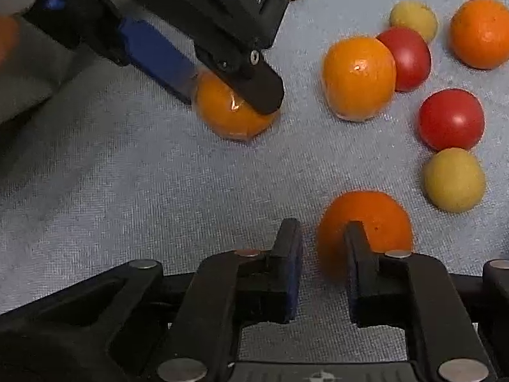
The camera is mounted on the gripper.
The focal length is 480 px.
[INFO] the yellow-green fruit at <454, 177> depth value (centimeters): 20.3
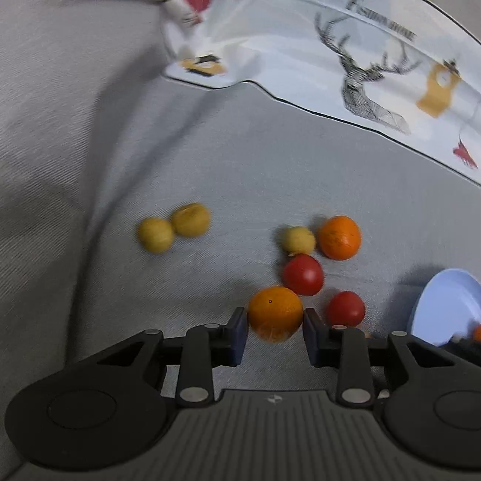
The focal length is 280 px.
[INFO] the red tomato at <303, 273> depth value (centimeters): 21.0
